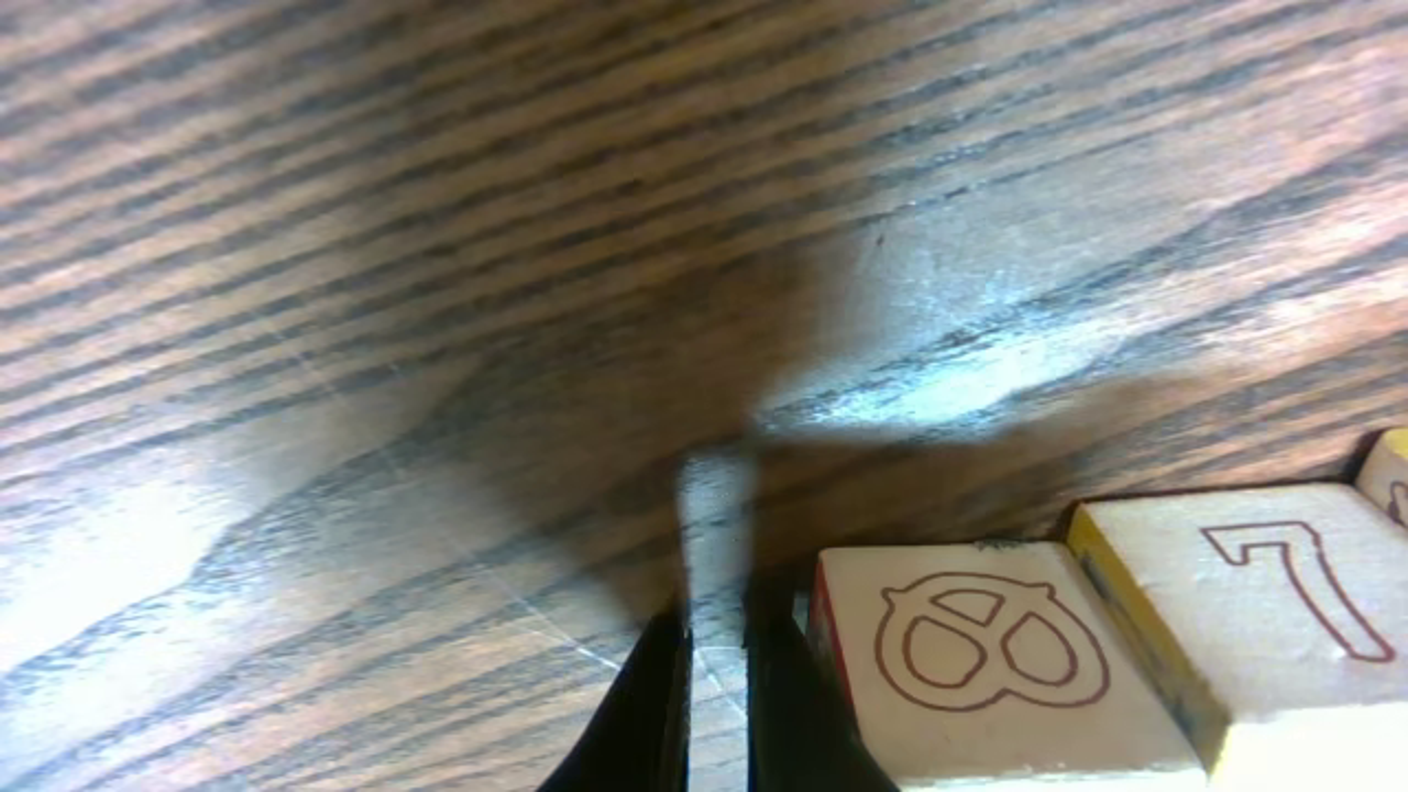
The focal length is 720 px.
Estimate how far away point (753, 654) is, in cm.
8.5
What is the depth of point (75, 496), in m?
0.082
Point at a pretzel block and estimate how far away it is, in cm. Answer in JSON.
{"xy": [964, 636], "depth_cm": 7.5}
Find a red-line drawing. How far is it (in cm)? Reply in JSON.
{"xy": [1024, 601], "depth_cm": 7.9}
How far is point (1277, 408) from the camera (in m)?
0.077
